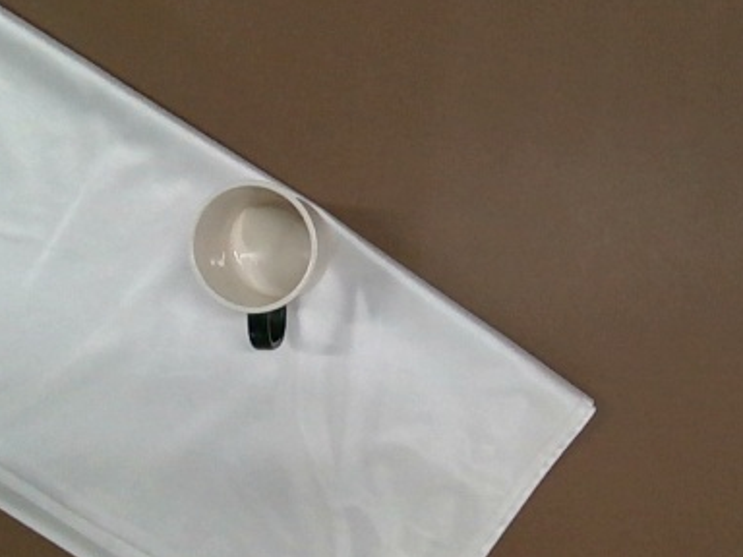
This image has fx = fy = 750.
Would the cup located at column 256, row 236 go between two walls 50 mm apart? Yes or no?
No.
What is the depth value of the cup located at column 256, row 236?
Around 620 mm.
